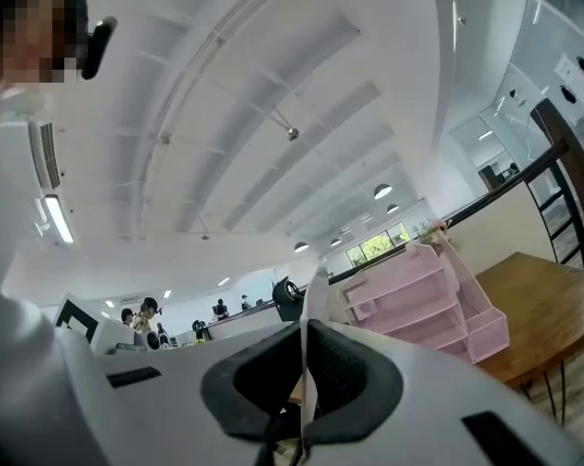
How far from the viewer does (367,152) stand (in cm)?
400.7

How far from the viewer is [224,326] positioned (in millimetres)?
1825

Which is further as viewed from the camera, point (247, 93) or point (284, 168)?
point (284, 168)

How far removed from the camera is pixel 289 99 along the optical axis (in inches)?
82.33

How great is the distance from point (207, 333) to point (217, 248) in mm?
3015

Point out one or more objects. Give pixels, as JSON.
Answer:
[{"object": "organizer", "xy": [420, 295]}]

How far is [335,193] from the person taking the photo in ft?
16.937

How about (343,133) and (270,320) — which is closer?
(270,320)

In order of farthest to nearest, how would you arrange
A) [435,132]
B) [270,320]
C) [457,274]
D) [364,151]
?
[364,151]
[435,132]
[270,320]
[457,274]

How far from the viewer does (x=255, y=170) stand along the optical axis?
3520mm

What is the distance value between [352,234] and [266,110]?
4.941 m

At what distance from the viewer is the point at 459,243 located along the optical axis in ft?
1.697

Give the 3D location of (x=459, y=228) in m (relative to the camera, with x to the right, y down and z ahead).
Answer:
(0.735, -0.029, 0.516)

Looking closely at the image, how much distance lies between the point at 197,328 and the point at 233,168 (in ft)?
9.690

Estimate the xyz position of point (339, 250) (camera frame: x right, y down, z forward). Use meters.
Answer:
(1.811, 0.689, 6.080)

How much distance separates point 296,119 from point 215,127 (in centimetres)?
142.5

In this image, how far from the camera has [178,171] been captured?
101.86 inches

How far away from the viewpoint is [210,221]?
174.63 inches
